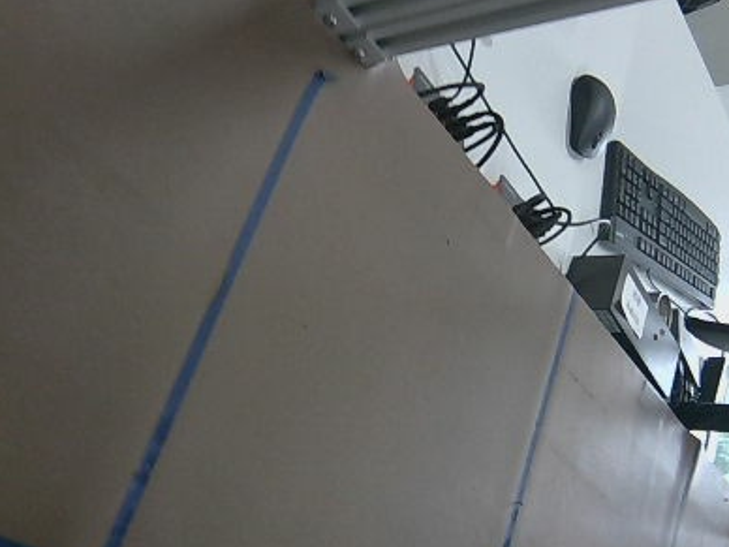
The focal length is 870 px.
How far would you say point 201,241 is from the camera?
1.653 feet

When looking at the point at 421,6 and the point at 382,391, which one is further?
the point at 382,391

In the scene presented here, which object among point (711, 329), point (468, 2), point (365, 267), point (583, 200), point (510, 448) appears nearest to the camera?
point (468, 2)

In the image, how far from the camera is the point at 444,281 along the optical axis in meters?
0.69

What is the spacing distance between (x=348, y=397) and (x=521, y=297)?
250 mm

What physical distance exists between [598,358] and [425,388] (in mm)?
314

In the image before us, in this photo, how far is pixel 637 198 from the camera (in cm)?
121.7

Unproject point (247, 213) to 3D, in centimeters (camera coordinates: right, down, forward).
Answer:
(-7.1, -3.6, 53.1)

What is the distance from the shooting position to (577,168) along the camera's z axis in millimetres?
1103

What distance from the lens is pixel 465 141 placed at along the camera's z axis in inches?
34.25

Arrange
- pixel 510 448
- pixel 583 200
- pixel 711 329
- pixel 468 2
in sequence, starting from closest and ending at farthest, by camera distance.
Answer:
1. pixel 468 2
2. pixel 510 448
3. pixel 711 329
4. pixel 583 200

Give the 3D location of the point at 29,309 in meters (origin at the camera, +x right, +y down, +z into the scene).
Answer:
(-0.160, 0.017, 0.421)

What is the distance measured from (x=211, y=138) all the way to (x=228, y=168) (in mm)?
20

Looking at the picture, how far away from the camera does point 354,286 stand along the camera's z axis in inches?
23.95

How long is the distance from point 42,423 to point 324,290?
214 mm

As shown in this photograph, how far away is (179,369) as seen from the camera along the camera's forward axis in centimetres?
49.0

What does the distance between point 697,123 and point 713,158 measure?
9.4 cm

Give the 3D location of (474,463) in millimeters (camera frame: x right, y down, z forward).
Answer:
(92, 158, 722)

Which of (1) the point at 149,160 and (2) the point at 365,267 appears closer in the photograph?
(1) the point at 149,160

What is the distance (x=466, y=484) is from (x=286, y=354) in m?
0.24

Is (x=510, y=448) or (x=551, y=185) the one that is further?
(x=551, y=185)

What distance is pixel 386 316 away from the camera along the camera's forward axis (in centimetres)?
63.6

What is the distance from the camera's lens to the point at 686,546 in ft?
3.67
